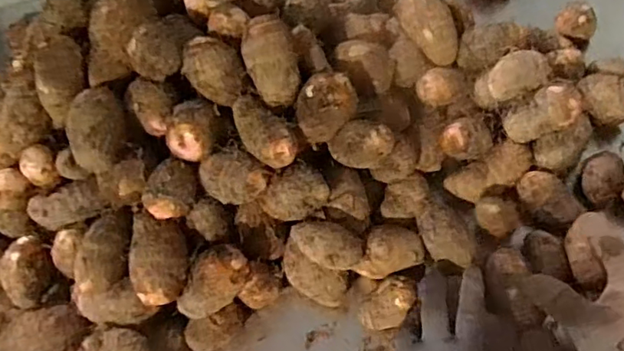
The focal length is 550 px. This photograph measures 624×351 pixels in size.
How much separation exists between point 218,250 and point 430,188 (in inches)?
8.43

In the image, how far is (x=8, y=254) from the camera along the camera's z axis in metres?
0.497

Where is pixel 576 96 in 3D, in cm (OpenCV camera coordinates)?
(24.8, -7.3, 48.4)

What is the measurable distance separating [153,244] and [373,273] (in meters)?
0.187

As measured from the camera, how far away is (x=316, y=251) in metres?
0.453

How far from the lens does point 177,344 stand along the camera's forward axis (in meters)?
0.495

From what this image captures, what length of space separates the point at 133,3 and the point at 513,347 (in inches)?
17.34

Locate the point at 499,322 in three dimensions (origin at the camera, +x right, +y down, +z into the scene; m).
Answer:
(0.163, 0.127, 0.454)

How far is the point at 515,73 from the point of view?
490mm

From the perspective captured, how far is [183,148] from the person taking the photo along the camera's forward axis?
0.471 metres

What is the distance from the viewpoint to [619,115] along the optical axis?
20.63 inches

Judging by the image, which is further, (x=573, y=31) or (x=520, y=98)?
(x=573, y=31)

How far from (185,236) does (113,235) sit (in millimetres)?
55

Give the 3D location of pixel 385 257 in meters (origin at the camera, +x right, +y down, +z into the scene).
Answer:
(0.067, 0.074, 0.483)

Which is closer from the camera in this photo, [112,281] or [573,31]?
[112,281]

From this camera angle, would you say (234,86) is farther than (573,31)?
No

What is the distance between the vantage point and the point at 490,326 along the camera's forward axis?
1.498 ft

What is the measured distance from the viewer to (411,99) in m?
0.549

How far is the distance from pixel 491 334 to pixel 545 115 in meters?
0.206

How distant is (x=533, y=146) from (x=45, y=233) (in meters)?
0.464

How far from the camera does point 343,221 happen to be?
1.594ft
